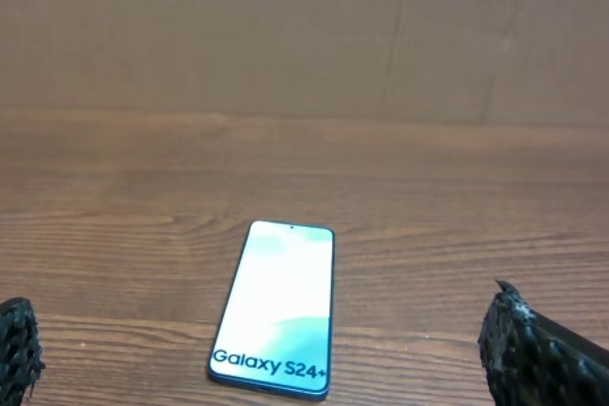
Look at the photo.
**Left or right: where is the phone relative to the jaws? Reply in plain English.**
Aligning the TCP with the phone requires a shift to the right.

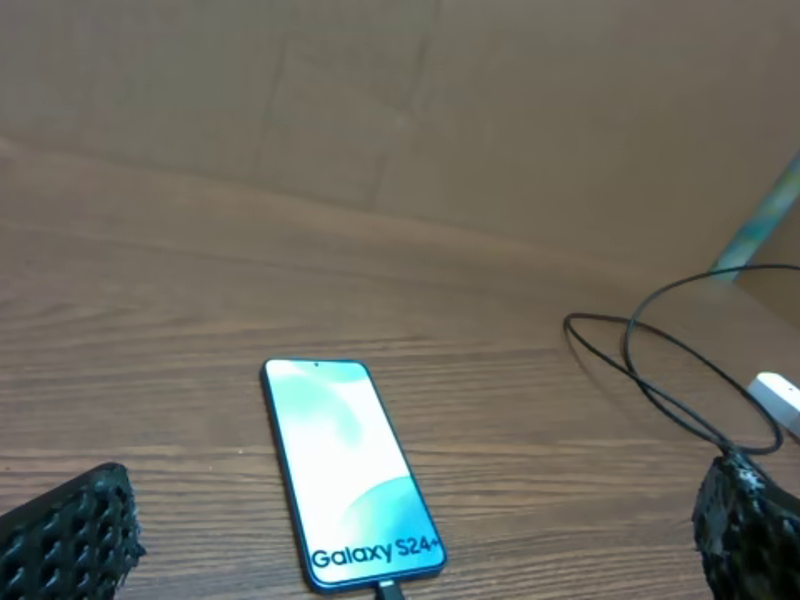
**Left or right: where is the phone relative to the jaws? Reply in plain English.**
Aligning the TCP with the phone requires a shift to the left.

